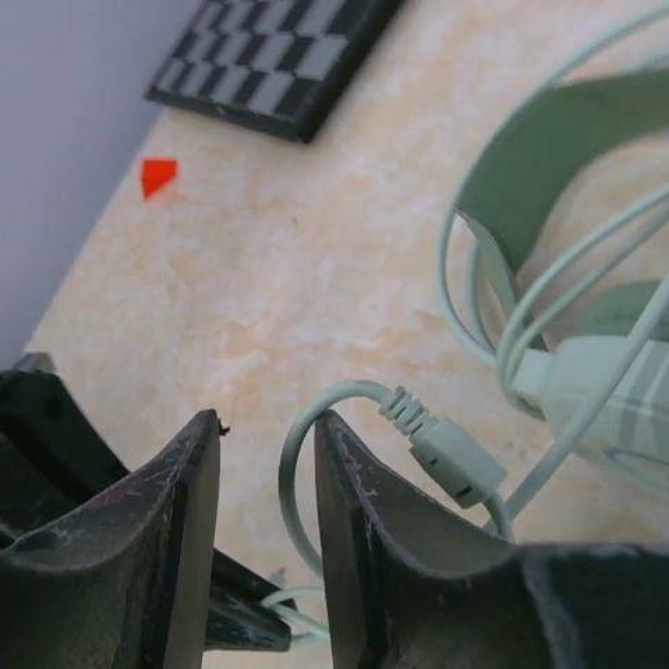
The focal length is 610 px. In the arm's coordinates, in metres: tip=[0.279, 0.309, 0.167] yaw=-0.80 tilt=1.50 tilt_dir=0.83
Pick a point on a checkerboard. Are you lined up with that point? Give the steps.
Checkerboard: at (261, 63)
Going straight down, the gripper lands at: (512, 553)
Gap right in the picture ≈ -0.107 m
Gap up in the picture ≈ 0.418 m
Picture right, in the arm's axes = (cos(yaw), sin(yaw)) = (cos(-0.80), sin(-0.80)) = (0.697, -0.717)
Picture up, in the arm's axes = (-sin(yaw), cos(yaw)) = (0.717, 0.697)
Move = gap right * picture right + gap up * picture up = -0.107 * (0.697, -0.717) + 0.418 * (0.717, 0.697) = (0.225, 0.368) m
New position = tip + move = (0.279, 0.309) + (0.225, 0.368) = (0.504, 0.677) m
Length of the move = sqrt(0.225^2 + 0.368^2) = 0.431 m
Lined up (within 0.02 m)? 0.431 >= 0.02, so no
